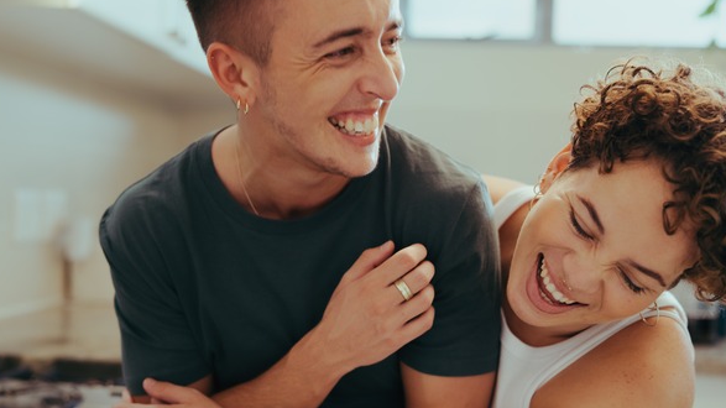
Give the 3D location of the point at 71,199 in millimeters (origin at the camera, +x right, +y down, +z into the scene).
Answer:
(-825, -12, 2423)

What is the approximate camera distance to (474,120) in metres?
2.84

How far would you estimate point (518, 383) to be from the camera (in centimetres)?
120

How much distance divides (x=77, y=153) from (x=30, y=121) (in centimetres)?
27

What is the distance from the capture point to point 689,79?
1123mm

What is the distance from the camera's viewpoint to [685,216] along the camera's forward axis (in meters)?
1.02

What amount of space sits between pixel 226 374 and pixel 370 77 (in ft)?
1.67

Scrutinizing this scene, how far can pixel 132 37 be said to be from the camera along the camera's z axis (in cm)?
172

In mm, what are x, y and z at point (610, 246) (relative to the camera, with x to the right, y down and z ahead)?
(304, 52, 1050)

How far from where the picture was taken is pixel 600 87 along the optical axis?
3.87 ft

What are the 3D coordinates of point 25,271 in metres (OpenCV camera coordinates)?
(-0.89, 0.18, 2.25)

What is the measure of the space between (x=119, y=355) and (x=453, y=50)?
1.61 m

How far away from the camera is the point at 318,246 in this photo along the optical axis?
1.16 meters

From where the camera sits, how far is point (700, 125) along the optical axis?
3.36 feet

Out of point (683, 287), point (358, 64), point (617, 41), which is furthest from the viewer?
point (617, 41)

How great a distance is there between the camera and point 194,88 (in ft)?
8.48

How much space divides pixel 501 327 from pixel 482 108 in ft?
5.56

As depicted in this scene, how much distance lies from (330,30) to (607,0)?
2.19 m

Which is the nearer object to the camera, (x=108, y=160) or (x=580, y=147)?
(x=580, y=147)

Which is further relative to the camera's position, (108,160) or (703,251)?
(108,160)

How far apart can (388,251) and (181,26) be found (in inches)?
41.1

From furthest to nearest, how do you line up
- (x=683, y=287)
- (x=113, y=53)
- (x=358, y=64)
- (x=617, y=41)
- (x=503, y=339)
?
(x=617, y=41) > (x=683, y=287) > (x=113, y=53) > (x=503, y=339) > (x=358, y=64)
